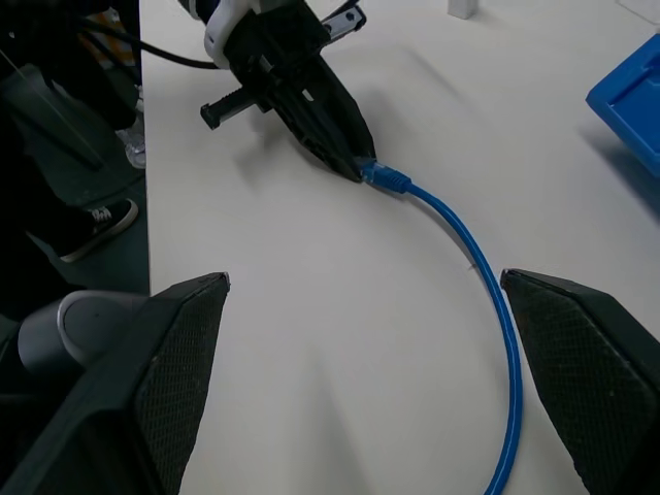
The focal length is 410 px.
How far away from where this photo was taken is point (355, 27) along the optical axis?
25.4 centimetres

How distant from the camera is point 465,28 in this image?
0.323 m

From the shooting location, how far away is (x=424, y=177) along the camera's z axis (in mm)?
242

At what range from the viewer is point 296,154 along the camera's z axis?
0.893 feet

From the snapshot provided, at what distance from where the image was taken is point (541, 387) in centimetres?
8.4

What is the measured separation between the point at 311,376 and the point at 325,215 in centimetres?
9.6

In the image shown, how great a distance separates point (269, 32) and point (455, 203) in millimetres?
138

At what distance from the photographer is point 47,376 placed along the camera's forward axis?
32.2 centimetres

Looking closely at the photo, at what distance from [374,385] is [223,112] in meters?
0.174

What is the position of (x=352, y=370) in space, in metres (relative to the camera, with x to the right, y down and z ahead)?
(0.012, 0.057, 0.189)

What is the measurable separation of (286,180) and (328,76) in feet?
0.224

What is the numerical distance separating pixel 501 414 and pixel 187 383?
0.145m

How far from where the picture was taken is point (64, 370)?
32.3cm

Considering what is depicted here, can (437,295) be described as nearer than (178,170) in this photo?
Yes

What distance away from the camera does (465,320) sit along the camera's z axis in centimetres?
19.3

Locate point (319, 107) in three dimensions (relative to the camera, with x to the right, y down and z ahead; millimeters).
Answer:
(-4, -84, 239)

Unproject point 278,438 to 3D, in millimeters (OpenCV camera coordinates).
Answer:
(-21, 82, 175)

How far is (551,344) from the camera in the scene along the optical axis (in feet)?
0.263

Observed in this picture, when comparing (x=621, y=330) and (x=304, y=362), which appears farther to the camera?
(x=304, y=362)

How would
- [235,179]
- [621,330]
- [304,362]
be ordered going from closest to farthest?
[621,330] < [304,362] < [235,179]

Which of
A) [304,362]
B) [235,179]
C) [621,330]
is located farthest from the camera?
[235,179]

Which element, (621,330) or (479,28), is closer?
(621,330)

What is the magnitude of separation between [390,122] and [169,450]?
0.251 m
